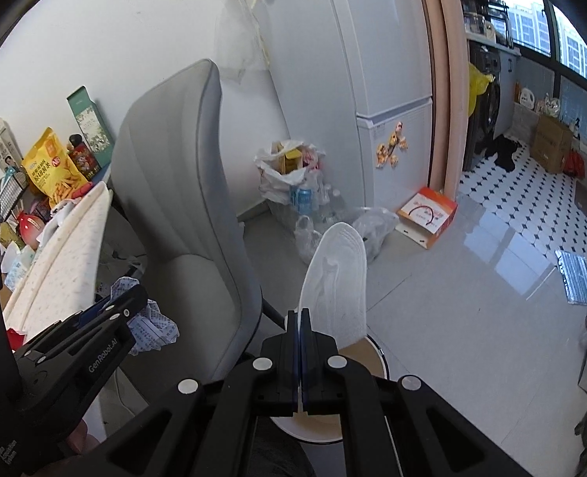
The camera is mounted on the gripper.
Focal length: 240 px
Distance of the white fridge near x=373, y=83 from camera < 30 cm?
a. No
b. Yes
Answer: a. No
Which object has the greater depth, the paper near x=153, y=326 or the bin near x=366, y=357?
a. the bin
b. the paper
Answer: a. the bin
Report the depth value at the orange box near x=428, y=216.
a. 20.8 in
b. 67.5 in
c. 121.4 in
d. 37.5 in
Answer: d. 37.5 in
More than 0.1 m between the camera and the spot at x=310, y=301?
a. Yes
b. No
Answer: a. Yes
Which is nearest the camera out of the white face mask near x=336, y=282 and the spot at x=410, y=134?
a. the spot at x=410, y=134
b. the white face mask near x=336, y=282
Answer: b. the white face mask near x=336, y=282
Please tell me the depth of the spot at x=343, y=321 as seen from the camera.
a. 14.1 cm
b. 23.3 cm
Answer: a. 14.1 cm
